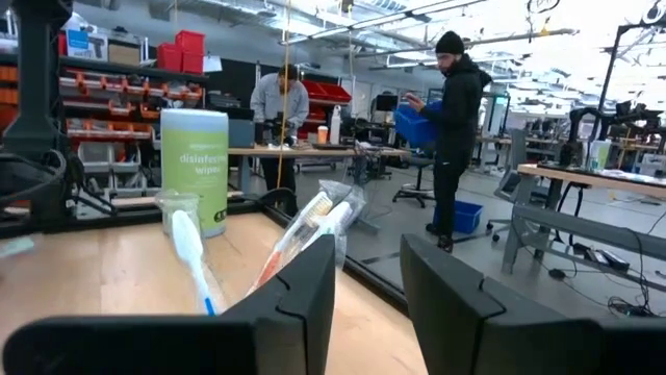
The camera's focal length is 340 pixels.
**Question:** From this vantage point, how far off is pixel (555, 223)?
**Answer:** About 2.20 metres

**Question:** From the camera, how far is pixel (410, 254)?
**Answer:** About 0.09 metres

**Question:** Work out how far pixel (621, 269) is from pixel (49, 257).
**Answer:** About 2.79 metres

